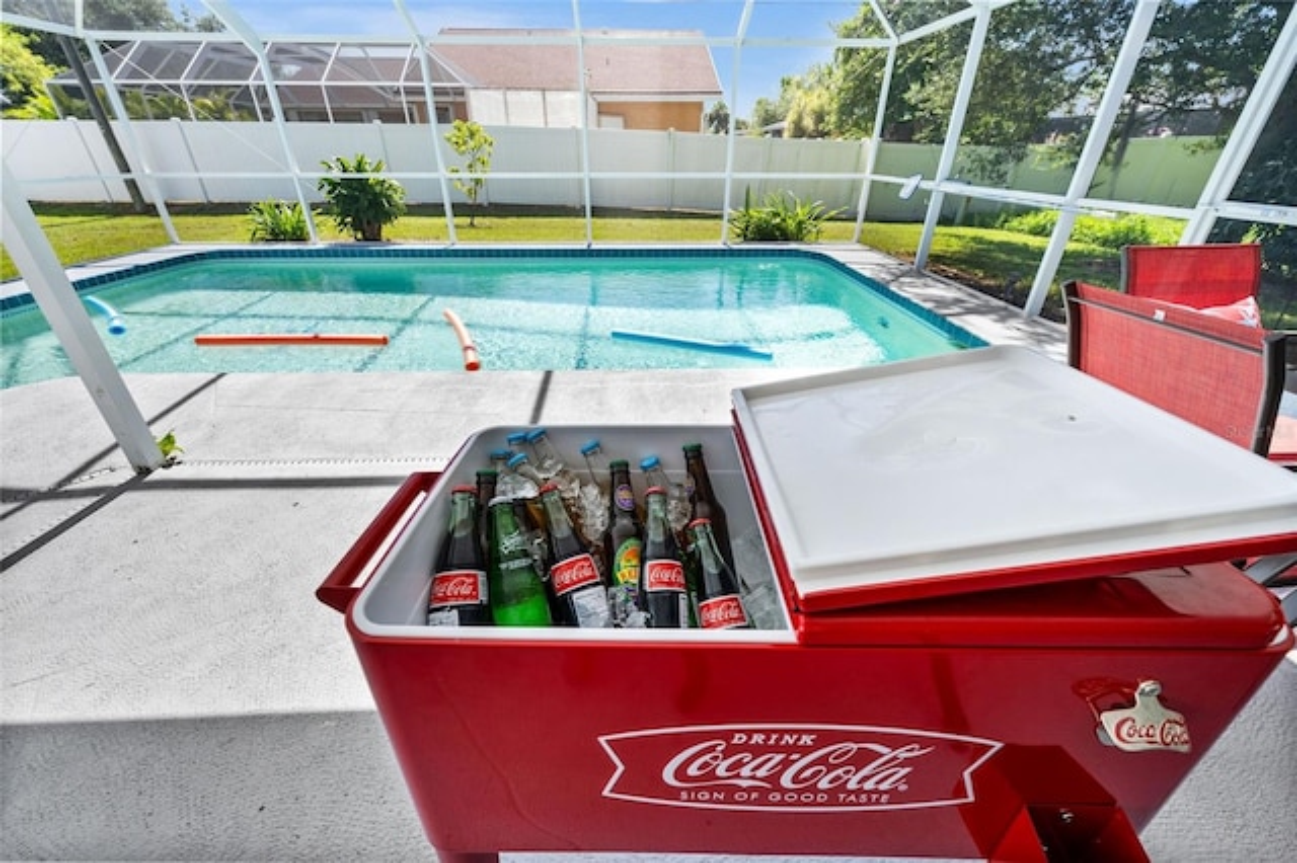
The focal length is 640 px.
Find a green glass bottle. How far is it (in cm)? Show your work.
Position in the image: (513, 570)
Edge pixels: (499, 499), (525, 624)
Size in the image = sqrt((525 - 499)^2 + (624 - 499)^2) = 128 px
Real size ≈ 14.1 cm
Depth = focal length * real size / size in the image = 640 * 14.1 / 128 = 70.5 cm
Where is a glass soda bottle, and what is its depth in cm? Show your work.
Position in the image: (623, 550)
Edge pixels: (619, 458), (627, 626)
Size in the image = sqrt((627 - 619)^2 + (626 - 458)^2) = 168 px
Real size ≈ 18.6 cm
Depth = focal length * real size / size in the image = 640 * 18.6 / 168 = 70.9 cm
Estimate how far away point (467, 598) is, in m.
0.64
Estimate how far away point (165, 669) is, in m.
0.95
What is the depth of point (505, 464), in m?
0.74
